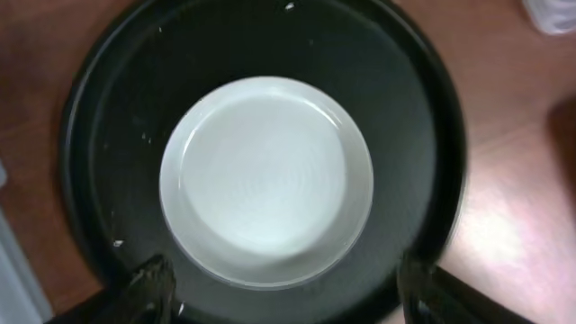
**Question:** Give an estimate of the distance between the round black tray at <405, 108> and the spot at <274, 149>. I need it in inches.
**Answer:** Roughly 5.2 inches in a straight line.

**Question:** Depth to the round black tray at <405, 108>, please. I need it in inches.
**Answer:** Its depth is about 11.0 inches.

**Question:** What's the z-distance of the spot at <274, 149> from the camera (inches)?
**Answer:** About 10.7 inches from the camera.

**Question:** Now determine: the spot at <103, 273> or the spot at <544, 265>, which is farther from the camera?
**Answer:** That's the spot at <544, 265>.

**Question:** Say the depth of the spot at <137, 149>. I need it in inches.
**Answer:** Around 10.5 inches.

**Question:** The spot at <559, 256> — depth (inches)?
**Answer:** Its depth is about 12.1 inches.

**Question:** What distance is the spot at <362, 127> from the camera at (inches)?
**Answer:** Maybe 11.0 inches.

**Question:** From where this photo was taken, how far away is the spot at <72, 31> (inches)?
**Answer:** It's about 10.2 inches away.

